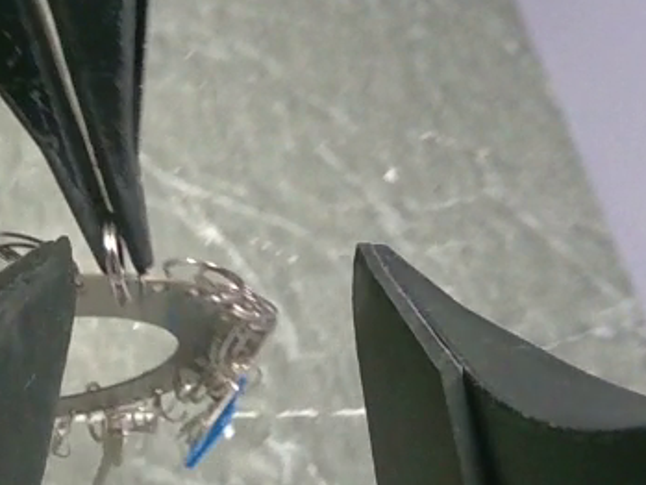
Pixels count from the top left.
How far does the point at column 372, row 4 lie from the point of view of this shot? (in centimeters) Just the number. 72.6
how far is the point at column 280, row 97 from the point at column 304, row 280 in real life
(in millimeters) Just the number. 148
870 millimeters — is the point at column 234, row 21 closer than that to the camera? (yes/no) Yes.
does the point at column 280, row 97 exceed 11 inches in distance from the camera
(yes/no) Yes.
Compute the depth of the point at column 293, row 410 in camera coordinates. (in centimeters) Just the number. 48.4
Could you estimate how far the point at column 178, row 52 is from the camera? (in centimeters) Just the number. 55.3
